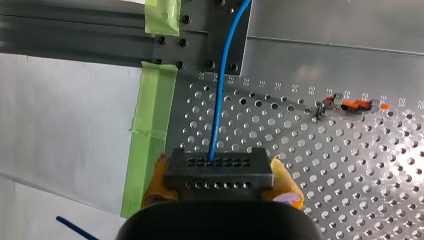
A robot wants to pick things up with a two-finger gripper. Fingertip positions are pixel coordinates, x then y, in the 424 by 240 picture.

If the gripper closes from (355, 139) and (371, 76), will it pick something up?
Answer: Yes

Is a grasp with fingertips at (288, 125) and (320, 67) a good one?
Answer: No

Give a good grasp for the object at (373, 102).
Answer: [[345, 124], [355, 86]]

